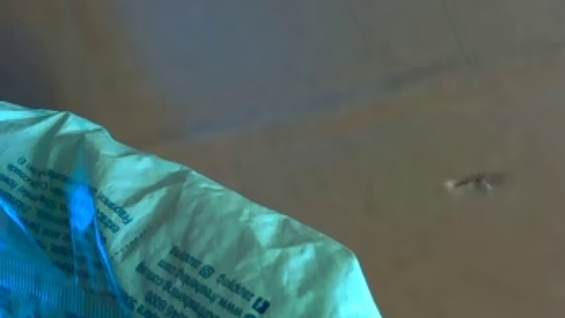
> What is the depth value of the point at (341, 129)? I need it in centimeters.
Its depth is about 19.8 cm.
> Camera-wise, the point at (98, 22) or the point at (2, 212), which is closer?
The closer one is the point at (2, 212).
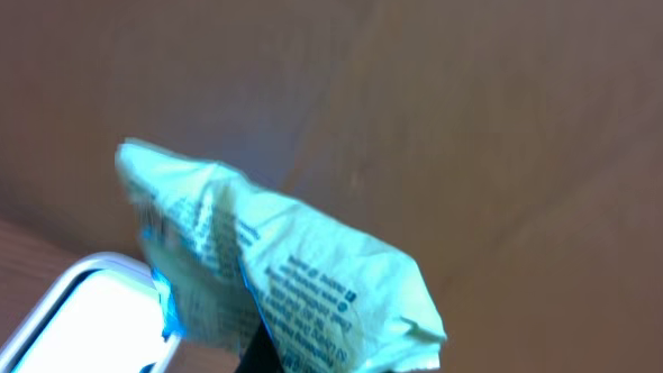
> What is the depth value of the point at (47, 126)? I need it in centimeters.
Its depth is about 26.3 cm.
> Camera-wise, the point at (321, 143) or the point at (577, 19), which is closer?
The closer one is the point at (577, 19).
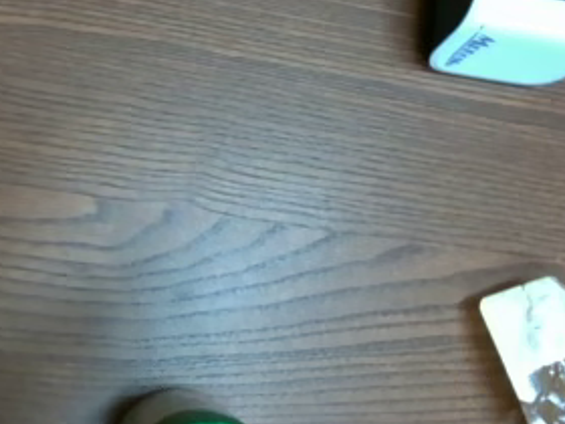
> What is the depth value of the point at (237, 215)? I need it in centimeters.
Its depth is about 35.7 cm.
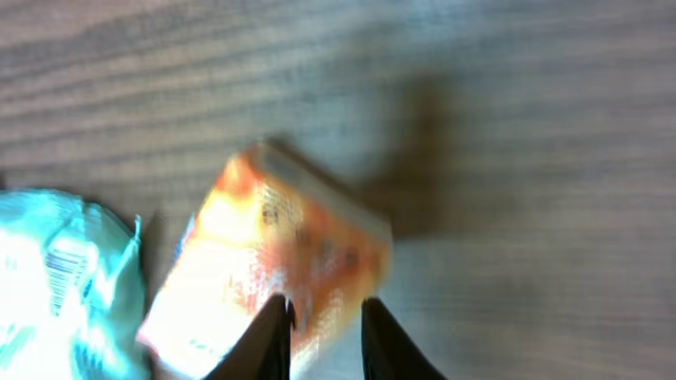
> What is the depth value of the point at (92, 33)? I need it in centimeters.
Its depth is about 11.1 cm.
